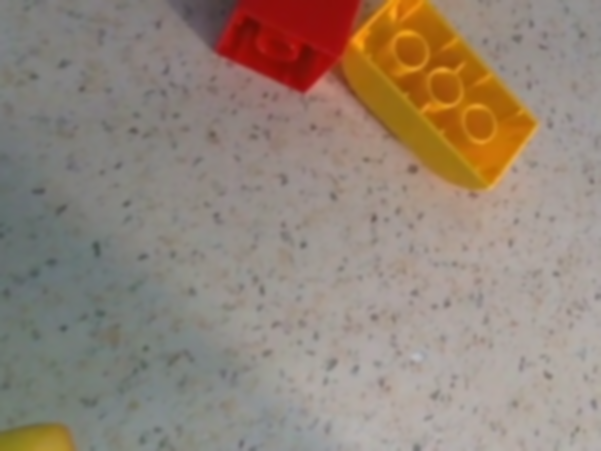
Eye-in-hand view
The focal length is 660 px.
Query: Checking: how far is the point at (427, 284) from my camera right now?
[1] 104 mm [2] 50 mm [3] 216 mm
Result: [3] 216 mm
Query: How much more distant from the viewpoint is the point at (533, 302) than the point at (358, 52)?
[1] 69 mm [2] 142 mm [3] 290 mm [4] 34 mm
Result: [4] 34 mm
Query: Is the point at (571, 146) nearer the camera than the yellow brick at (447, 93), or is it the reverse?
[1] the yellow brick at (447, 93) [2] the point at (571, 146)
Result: [1] the yellow brick at (447, 93)
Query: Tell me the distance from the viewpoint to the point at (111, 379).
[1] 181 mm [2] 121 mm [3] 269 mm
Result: [1] 181 mm
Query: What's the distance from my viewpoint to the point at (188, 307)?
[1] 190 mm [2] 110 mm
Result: [1] 190 mm
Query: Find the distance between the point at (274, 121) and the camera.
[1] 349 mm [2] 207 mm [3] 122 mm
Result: [2] 207 mm
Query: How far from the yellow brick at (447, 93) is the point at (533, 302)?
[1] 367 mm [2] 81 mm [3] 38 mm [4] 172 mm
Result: [2] 81 mm
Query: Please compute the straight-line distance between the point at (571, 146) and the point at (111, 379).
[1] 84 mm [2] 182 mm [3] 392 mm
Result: [2] 182 mm
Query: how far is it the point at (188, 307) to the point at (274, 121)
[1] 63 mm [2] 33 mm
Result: [1] 63 mm
